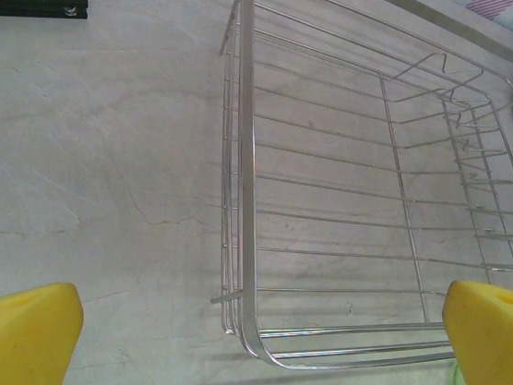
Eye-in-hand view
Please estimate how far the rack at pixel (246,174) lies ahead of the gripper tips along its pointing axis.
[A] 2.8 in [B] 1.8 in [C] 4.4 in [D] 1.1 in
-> C
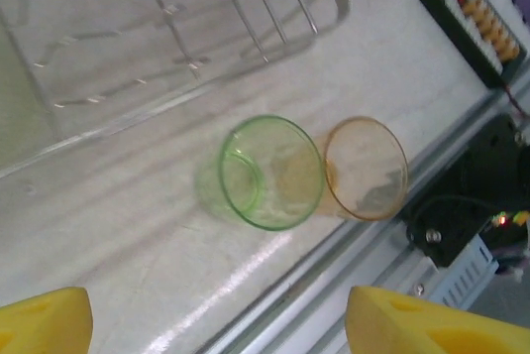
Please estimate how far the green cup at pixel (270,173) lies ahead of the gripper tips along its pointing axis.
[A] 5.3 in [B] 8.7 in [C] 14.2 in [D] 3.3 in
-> B
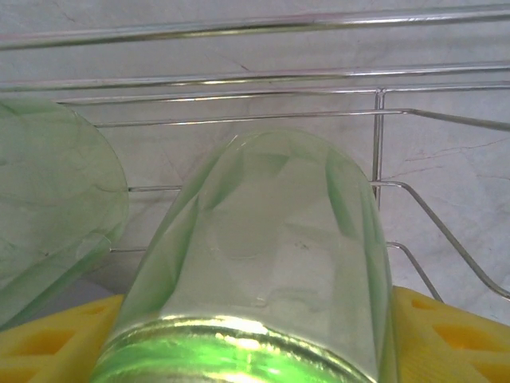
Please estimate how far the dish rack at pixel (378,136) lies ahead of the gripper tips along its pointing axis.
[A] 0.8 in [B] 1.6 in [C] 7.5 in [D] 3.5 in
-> D
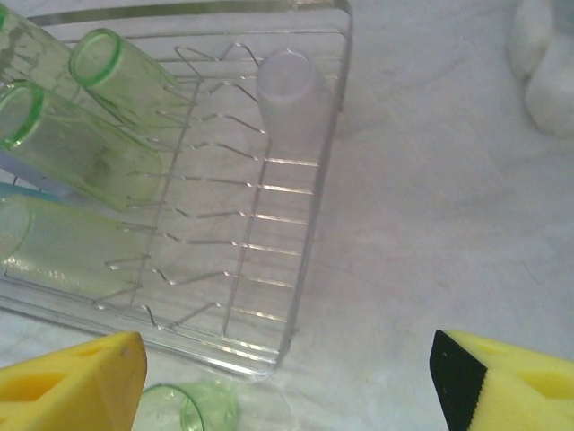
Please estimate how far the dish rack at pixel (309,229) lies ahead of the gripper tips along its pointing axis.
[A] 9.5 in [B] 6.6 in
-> A
